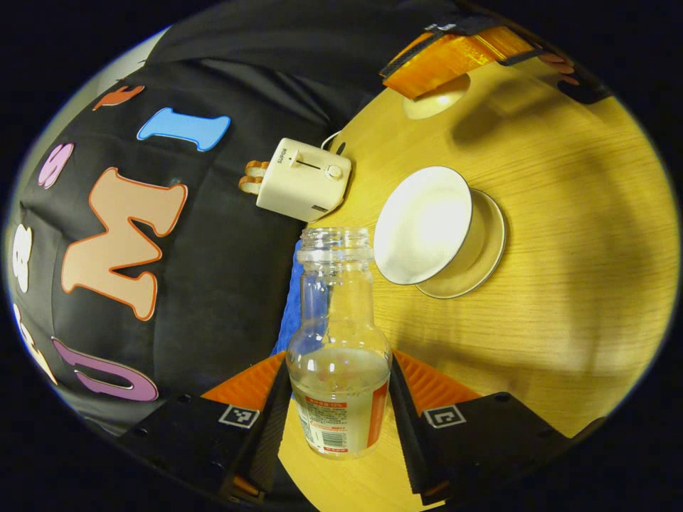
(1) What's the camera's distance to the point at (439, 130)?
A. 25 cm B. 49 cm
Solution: A
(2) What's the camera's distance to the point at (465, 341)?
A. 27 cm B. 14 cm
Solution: B
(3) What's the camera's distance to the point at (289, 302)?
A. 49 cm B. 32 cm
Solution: A
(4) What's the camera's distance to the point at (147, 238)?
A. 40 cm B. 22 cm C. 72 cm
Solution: A
